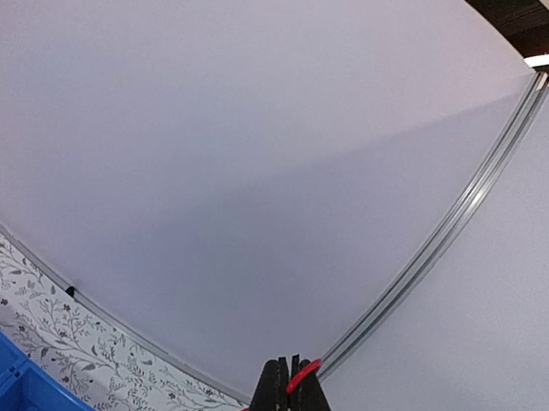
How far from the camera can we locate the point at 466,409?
28.0cm

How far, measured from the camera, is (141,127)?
54.6 centimetres

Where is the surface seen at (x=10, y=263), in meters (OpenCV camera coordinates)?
(-0.611, 0.132, 0.574)

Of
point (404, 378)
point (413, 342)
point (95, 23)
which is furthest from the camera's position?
point (95, 23)

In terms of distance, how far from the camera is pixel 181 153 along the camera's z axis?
55.2 cm

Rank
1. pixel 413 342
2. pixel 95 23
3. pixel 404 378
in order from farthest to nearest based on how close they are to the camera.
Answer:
1. pixel 95 23
2. pixel 413 342
3. pixel 404 378

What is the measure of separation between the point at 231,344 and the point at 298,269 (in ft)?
0.775

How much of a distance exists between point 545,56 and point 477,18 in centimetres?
203.0

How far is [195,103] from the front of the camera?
0.527 meters

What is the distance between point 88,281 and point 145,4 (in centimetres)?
59.6

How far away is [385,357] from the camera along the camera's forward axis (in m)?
0.497

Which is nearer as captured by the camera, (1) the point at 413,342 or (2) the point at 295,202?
(1) the point at 413,342

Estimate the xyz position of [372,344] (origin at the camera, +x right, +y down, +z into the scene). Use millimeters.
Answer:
(184, 265, 558)

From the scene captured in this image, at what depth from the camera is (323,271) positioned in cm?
58.5

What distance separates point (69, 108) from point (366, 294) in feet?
2.288

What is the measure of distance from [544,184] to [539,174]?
0.086ft

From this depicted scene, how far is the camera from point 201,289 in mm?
620

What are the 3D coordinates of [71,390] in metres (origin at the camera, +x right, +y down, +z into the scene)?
(-0.375, 0.337, 0.447)

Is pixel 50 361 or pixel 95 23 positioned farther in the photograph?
pixel 95 23

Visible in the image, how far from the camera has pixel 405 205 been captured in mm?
539

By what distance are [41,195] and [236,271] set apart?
0.479 meters

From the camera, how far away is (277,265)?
59.0 cm
